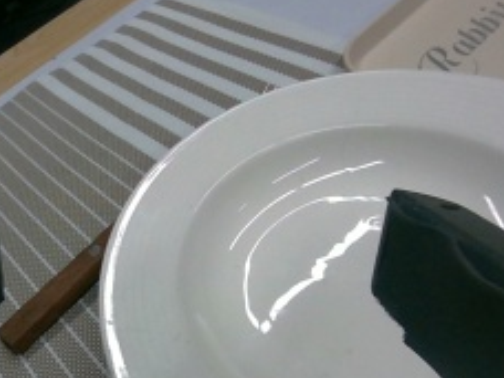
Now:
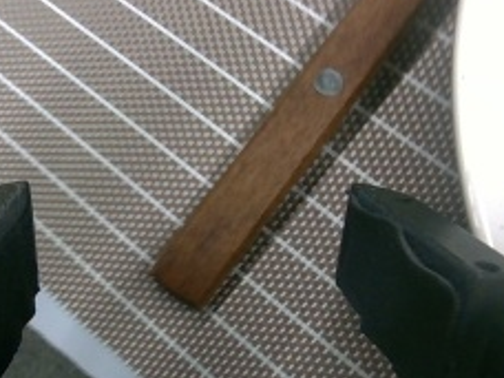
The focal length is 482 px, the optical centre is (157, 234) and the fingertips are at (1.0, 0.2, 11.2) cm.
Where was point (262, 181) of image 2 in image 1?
[55, 290]
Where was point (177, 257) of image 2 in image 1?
[10, 321]
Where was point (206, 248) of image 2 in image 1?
[24, 319]
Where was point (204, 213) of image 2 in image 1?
[29, 302]
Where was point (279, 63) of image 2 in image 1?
[82, 240]
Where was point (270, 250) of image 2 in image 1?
[61, 331]
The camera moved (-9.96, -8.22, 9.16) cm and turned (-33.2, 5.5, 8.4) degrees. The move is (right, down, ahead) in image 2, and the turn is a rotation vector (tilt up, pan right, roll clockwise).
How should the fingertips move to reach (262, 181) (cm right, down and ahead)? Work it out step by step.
In image 1: (55, 290)
Lens distortion: small
Corrected for the turn = (55, 290) rotated by (33.2, -5.5, -8.4) degrees = (-21, 13)
Shift in x = -21 - 262 = -283 px
Pixels from centre = -21 - 157 = -178 px
Depth = (focal length × move right - pixels from centre × move ahead) / shift = (482 × (-9.96) - (-178) × 9.16) / (-283) = (-4800.72 - (-1630.48)) / (-283) = -3170.24 / (-283) = 11.2 cm
Right of the camera = (x - centre x) × depth / focal length = (262 - 157) × 11.2 / 482 = 2.4 cm
Down from the camera = (y - centre y) × depth / focal length = (181 - 234) × 11.2 / 482 = -1.2 cm
From the fingertips = (right, down, depth) - fingertips = (2.4, -1.2, 11.2) - (1.0, 0.2, 11.2) = (1.4, -1.4, 0.0) cm
Between the fingers? maybe
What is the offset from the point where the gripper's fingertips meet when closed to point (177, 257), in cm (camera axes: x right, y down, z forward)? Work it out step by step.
In image 1: (10, 321)
Lens distortion: small
Corrected for the turn = (10, 321) rotated by (33.2, -5.5, -8.4) degrees = (-59, 56)
Shift in x = -59 - 177 = -236 px
Pixels from centre = -59 - 157 = -216 px
Depth = (focal length × move right - pixels from centre × move ahead) / shift = (482 × (-9.96) - (-216) × 9.16) / (-236) = (-4800.72 - (-1978.56)) / (-236) = -2822.16 / (-236) = 12.0 cm
Right of the camera = (x - centre x) × depth / focal length = (177 - 157) × 12.0 / 482 = 0.5 cm
Down from the camera = (y - centre y) × depth / focal length = (257 - 234) × 12.0 / 482 = 0.6 cm
From the fingertips = (right, down, depth) - fingertips = (0.5, 0.6, 12.0) - (1.0, 0.2, 11.2) = (-0.5, 0.4, 0.8) cm
Between the fingers? maybe
